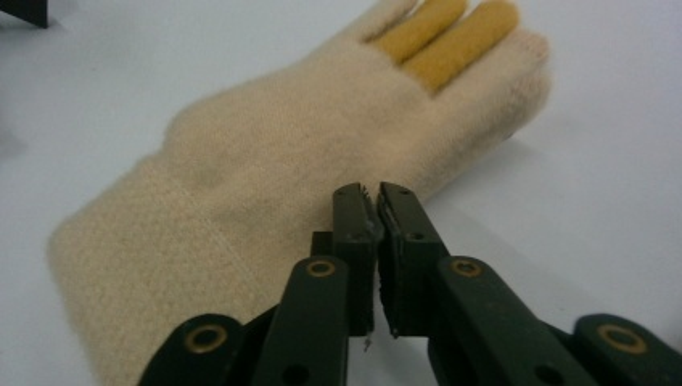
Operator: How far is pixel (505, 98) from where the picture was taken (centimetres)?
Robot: 12 cm
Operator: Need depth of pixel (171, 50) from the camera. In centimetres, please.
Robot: 18 cm
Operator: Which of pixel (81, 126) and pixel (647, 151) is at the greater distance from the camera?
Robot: Pixel (81, 126)
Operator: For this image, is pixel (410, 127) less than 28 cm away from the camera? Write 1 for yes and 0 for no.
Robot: 1
